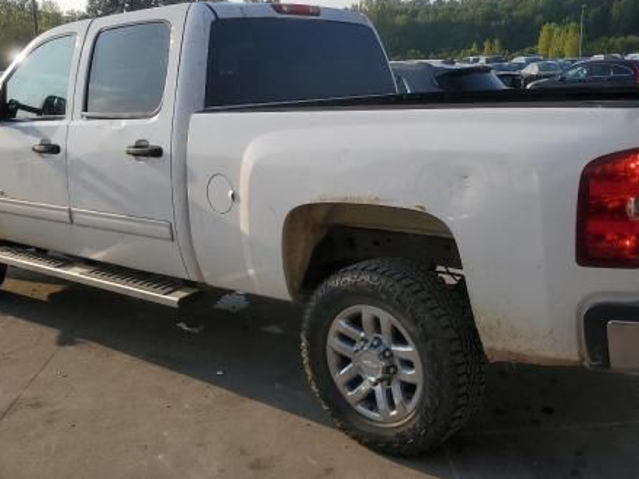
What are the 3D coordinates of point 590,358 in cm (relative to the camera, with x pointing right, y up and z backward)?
(98, -43, -262)

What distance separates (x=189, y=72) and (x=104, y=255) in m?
1.30

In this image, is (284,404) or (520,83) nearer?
(284,404)

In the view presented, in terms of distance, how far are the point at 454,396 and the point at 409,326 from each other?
332 mm

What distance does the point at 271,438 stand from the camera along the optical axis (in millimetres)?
3503

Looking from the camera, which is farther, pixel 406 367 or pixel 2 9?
pixel 2 9

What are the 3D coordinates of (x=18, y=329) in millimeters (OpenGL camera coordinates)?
(-2091, -627, -5155)

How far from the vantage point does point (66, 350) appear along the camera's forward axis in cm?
476

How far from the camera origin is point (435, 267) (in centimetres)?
348

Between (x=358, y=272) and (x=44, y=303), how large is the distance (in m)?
3.47

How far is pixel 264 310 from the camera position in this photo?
5357mm

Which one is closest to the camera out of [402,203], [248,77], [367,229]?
[402,203]

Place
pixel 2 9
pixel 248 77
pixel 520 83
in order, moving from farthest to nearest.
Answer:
pixel 2 9 > pixel 520 83 > pixel 248 77

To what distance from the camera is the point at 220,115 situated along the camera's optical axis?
349 centimetres

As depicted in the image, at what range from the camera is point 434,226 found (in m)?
3.00

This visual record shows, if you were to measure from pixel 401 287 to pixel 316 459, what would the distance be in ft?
3.03

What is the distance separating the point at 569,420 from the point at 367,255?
128cm

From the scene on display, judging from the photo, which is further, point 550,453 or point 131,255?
point 131,255

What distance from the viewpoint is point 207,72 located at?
3759 mm

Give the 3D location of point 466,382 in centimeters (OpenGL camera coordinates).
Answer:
(60, -58, -294)

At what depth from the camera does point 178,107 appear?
12.1ft

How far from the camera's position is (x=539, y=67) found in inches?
1328

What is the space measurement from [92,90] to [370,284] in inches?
88.9
